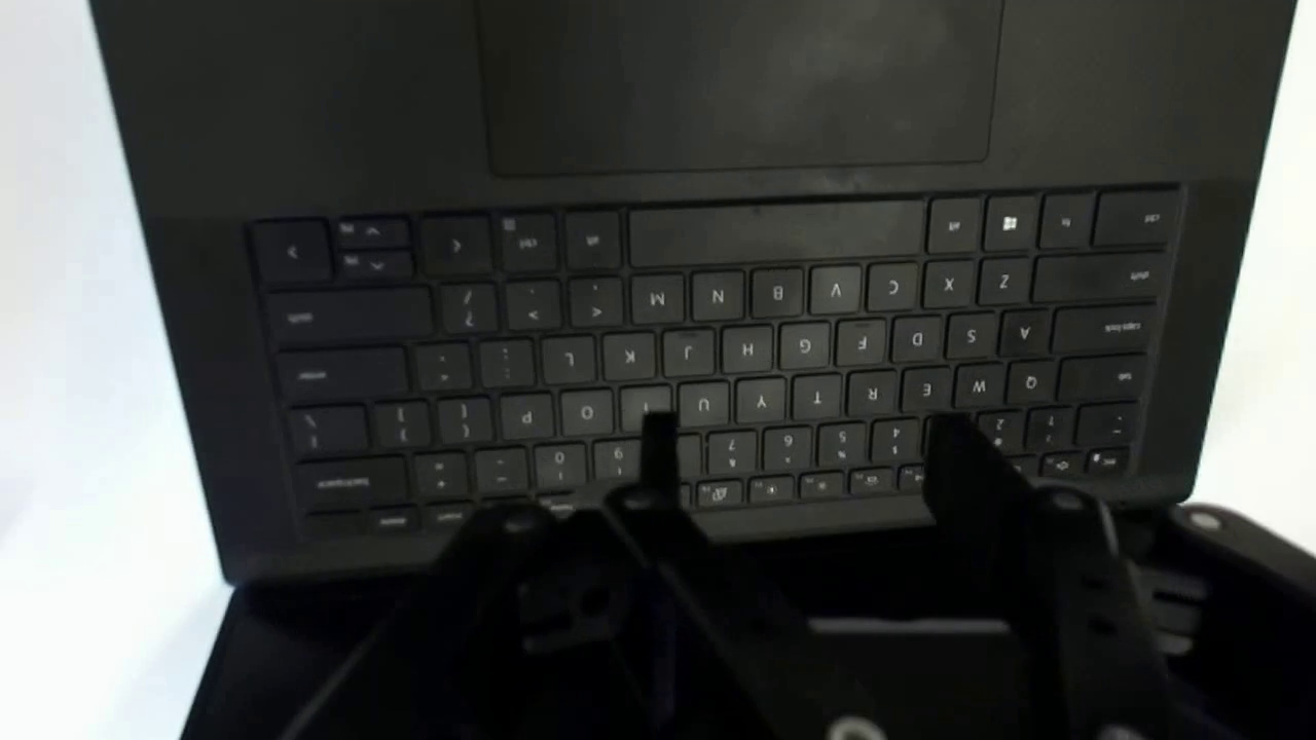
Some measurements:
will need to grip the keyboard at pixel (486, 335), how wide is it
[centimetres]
10.0 centimetres, roughly.
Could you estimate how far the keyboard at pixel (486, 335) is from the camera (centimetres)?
Approximately 22.9 centimetres.
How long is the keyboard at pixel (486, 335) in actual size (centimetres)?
28.5 centimetres.
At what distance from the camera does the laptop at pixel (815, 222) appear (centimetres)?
It's about 22.9 centimetres away.
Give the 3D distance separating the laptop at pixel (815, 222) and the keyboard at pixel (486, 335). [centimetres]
Around 10.6 centimetres, point to point.
